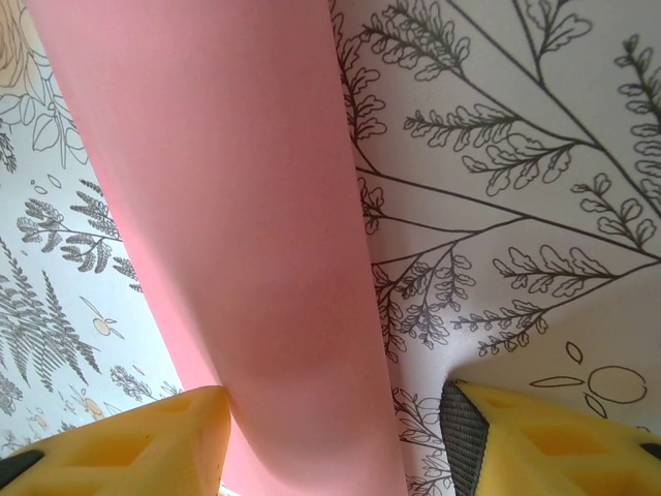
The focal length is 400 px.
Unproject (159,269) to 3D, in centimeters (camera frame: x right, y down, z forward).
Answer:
(-4.6, 0.6, 10.7)

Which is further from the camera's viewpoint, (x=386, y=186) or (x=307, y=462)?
(x=307, y=462)

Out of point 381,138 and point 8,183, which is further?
point 8,183

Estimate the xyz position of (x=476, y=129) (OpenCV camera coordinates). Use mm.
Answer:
(23, -19, 65)

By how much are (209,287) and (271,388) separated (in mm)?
29

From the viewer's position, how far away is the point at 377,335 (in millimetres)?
89

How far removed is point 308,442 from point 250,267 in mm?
52

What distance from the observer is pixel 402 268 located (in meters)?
0.08

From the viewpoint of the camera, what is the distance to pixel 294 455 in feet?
0.36

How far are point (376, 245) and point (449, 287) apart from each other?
1.7 centimetres

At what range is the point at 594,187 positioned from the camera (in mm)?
61

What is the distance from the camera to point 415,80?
6.6 centimetres

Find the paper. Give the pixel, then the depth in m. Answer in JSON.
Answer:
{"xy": [227, 207], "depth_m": 0.081}

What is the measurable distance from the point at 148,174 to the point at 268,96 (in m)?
0.04

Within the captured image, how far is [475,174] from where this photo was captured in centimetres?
6.8

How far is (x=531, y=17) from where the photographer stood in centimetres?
5.5

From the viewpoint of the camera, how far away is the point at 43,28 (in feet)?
0.29

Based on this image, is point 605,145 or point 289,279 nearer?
point 605,145
